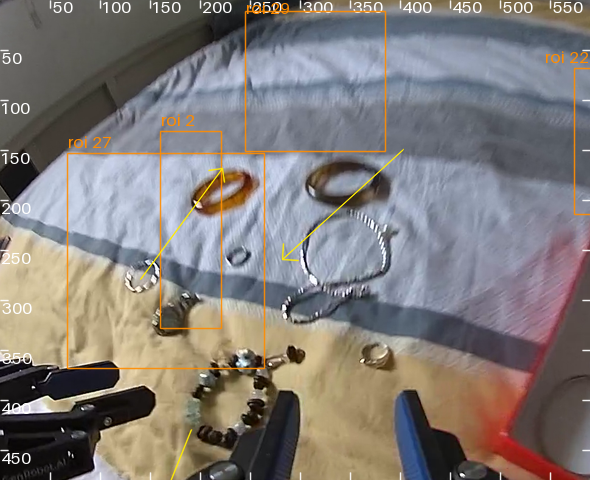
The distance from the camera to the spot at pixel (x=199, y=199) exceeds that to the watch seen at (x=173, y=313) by 11.8cm.
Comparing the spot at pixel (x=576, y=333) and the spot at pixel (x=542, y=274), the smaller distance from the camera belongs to the spot at pixel (x=576, y=333).
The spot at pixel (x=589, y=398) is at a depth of 16.5cm.
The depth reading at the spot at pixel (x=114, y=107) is 146.0cm.
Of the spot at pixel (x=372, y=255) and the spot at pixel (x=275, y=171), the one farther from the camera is the spot at pixel (x=275, y=171).
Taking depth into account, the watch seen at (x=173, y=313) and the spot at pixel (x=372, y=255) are 17.9cm apart.
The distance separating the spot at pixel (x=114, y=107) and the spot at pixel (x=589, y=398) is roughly 178.1cm.
